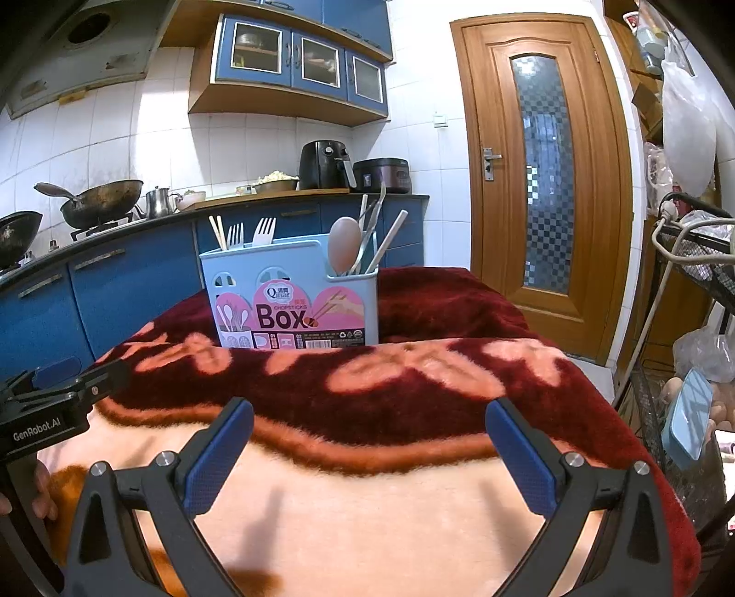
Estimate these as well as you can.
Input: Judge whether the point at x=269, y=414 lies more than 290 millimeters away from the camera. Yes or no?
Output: No
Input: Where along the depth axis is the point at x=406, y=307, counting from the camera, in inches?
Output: 14.4
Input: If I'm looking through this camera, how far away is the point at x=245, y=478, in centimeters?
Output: 13.1
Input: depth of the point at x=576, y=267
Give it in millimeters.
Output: 1095
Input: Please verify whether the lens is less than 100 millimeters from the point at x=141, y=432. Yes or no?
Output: No
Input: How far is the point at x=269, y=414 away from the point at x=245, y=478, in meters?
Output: 0.058
